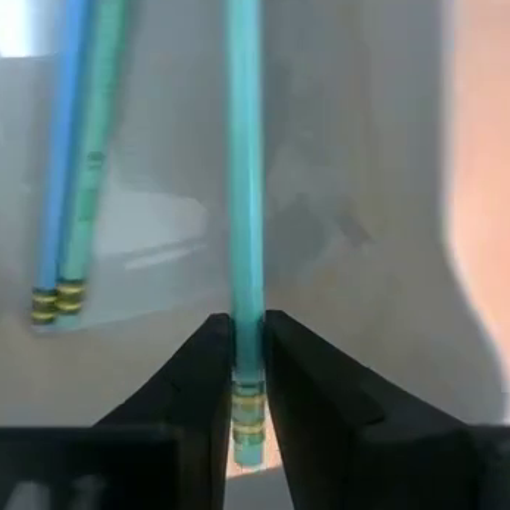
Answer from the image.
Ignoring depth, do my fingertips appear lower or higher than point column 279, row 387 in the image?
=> Higher
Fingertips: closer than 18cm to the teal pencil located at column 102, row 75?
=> Yes
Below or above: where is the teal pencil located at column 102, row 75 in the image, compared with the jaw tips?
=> Above
